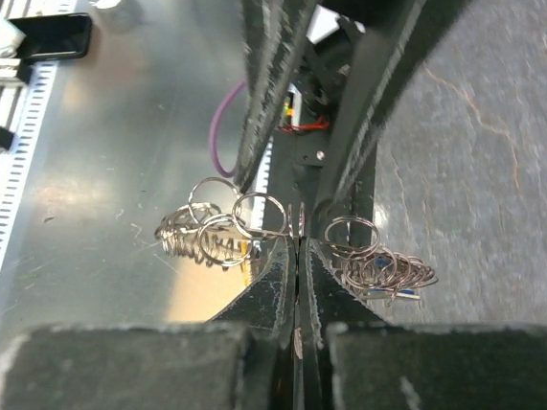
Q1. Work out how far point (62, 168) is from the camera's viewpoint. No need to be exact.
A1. 61 cm

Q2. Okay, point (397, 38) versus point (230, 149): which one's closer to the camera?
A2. point (397, 38)

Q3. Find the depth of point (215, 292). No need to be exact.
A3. 53 cm

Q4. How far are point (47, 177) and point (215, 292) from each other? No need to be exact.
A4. 30 cm

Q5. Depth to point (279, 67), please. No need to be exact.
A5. 10 cm

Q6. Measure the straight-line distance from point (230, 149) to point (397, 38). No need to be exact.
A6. 49 cm

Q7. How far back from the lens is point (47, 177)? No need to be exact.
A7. 61 cm

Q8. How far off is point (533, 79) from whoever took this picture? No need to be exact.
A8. 54 cm

